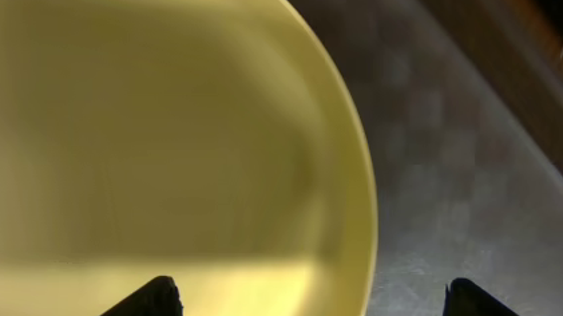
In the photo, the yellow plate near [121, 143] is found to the left of the gripper.
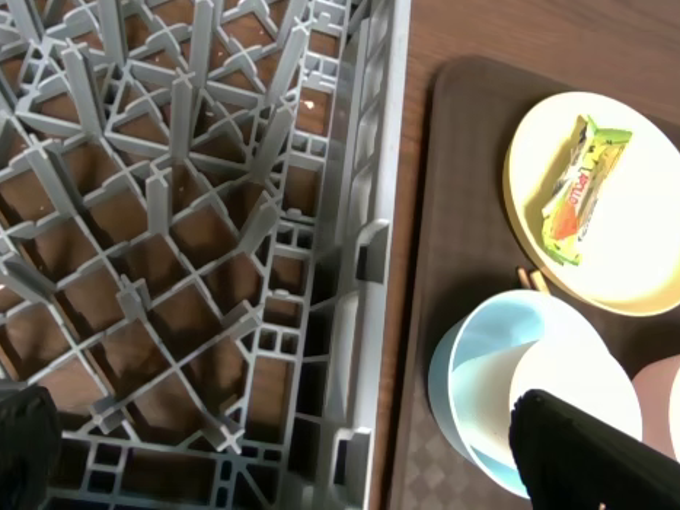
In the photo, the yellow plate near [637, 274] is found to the right of the gripper.
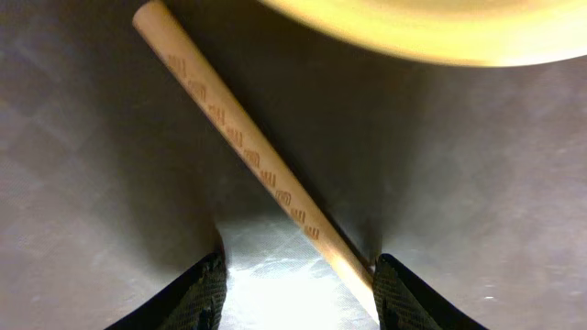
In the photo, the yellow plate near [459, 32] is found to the right of the gripper.
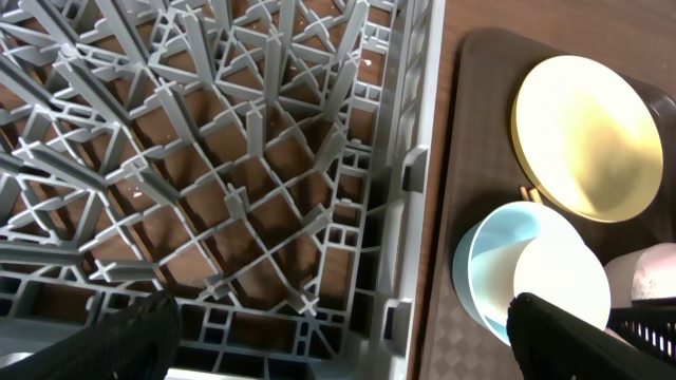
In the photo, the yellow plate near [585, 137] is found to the right of the gripper.
